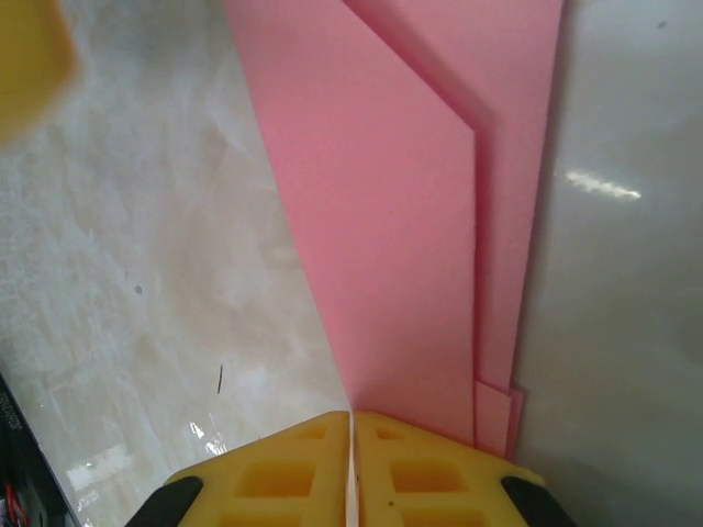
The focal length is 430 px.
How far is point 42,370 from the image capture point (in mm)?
253

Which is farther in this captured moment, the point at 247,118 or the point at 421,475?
the point at 247,118

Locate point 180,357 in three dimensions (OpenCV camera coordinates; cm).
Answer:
(-5.7, 2.9, 14.2)

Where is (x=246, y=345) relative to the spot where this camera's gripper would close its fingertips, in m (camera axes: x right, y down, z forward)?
(-0.029, -0.014, 0.024)

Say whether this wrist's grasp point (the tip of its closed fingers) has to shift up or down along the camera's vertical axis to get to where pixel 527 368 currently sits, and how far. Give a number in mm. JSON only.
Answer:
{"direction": "up", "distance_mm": 19}

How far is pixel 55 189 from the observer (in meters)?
0.199

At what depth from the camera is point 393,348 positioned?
0.276ft

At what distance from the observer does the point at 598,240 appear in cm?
6.1

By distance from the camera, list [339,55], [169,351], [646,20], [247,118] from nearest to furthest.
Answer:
[646,20] < [339,55] < [247,118] < [169,351]

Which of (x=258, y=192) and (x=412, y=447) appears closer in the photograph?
(x=412, y=447)

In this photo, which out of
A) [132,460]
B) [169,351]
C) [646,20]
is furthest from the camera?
[132,460]

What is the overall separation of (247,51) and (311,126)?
0.093ft

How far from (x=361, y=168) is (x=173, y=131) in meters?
0.074

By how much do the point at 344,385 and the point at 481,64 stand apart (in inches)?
2.65

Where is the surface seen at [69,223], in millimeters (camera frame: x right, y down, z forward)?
(-127, -20, 192)

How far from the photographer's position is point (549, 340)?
67 millimetres

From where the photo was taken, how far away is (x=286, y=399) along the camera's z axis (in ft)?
0.358

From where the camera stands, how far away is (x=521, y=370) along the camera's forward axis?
0.231ft

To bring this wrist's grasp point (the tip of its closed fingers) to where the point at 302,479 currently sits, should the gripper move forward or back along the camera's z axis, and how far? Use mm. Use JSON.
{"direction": "back", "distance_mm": 23}

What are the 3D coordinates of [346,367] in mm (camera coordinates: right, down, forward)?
(-1, 21, 93)

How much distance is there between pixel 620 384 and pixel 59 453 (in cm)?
29.9

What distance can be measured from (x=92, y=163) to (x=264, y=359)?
116 mm

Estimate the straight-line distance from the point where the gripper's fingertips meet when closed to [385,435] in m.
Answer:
0.016

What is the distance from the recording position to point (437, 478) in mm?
71

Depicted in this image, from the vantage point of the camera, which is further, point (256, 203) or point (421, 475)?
point (256, 203)

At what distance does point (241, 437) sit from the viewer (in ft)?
0.410

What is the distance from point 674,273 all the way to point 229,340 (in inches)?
4.09
